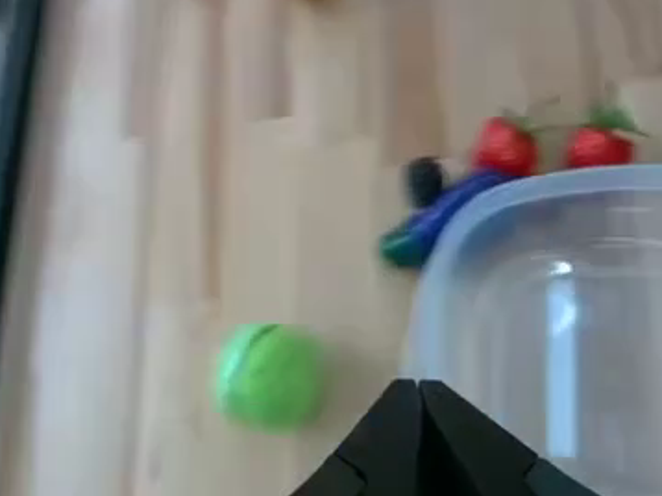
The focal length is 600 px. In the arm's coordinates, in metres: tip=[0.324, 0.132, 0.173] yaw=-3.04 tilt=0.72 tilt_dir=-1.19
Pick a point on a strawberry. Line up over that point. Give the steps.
Strawberry: at (505, 145)
Spot straight below the gripper: (490, 476)
Offset right in the image ≈ 0.020 m
Offset up in the image ≈ 0.158 m
Image right, in the arm's axes = (cos(yaw), sin(yaw)) = (cos(-3.04), sin(-3.04)) = (-0.995, -0.101)
Image up, in the arm's axes = (-sin(yaw), cos(yaw)) = (0.101, -0.995)
Move = offset right * image right + offset up * image up = 0.020 * (-0.995, -0.101) + 0.158 * (0.101, -0.995) = (-0.004, -0.159) m
New position = tip + move = (0.324, 0.132) + (-0.004, -0.159) = (0.320, -0.027) m
Length of the move = sqrt((-0.004)^2 + (-0.159)^2) = 0.159 m
Lined up already (within 0.02 m)? 0.159 >= 0.02, so no
